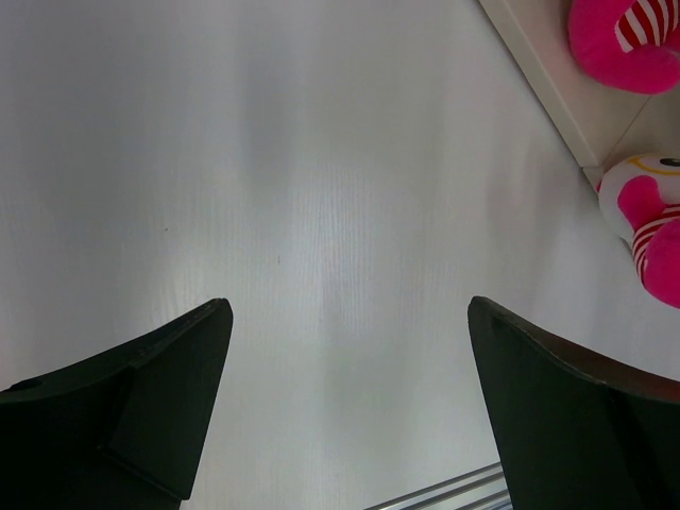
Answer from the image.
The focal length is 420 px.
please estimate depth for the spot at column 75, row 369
Roughly 0.085 meters
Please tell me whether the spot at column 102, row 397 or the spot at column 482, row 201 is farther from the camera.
The spot at column 482, row 201
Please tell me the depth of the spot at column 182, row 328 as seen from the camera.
Roughly 0.111 meters
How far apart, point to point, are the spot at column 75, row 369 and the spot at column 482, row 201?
Roughly 0.376 meters
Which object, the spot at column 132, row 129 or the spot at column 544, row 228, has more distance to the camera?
The spot at column 544, row 228
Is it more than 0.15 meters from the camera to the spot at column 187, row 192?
Yep
